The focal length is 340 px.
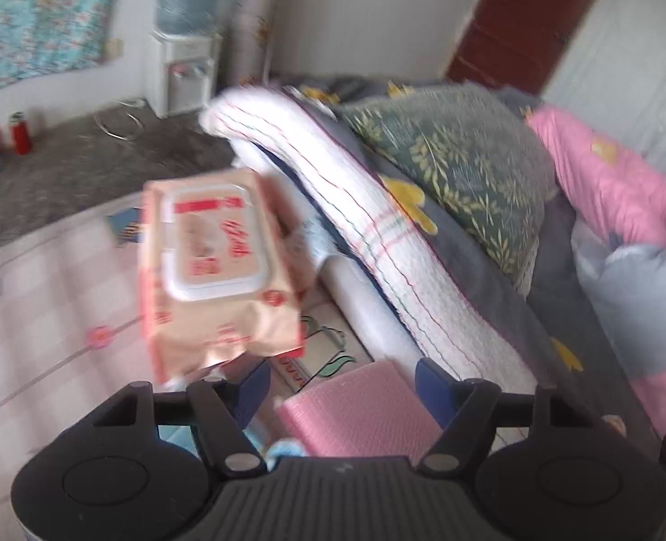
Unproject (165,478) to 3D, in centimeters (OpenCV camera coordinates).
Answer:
(-3.3, 4.0, 5.1)

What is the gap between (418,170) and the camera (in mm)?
325

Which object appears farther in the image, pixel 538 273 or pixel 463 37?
pixel 463 37

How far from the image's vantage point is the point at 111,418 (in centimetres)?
7.2

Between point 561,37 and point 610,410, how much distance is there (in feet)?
8.150

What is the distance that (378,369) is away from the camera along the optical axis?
24.2 cm

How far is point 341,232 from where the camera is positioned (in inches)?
11.36

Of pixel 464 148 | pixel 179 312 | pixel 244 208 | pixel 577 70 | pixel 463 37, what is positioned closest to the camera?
pixel 179 312

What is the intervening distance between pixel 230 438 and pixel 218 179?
259 mm

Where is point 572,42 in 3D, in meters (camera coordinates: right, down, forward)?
(1.582, -1.581, 1.449)

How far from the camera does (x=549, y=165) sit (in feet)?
1.654

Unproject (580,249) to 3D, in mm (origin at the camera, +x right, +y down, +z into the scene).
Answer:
(366, -37, 405)

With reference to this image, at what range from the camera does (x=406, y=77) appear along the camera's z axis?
2.226 meters

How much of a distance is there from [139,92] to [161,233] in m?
1.543

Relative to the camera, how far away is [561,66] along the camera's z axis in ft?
5.277

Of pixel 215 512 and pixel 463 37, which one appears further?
pixel 463 37

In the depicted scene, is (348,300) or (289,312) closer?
(289,312)

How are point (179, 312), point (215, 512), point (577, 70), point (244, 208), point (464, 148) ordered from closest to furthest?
point (215, 512)
point (179, 312)
point (244, 208)
point (464, 148)
point (577, 70)

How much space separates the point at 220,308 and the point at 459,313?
0.554 feet

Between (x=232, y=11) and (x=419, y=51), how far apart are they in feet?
4.946

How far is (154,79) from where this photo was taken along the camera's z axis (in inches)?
45.23

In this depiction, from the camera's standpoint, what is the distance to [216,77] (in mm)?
1316

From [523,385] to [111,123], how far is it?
1624mm
